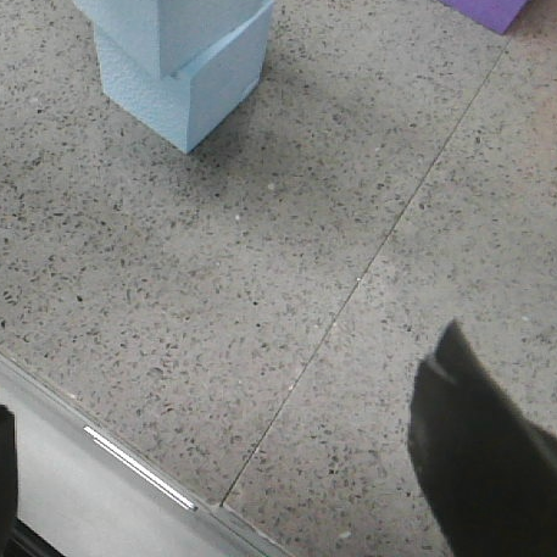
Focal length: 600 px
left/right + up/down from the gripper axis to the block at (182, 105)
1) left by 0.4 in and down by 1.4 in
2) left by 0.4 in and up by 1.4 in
2
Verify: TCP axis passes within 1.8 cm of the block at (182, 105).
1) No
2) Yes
1
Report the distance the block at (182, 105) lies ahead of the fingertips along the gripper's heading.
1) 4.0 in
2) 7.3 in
2
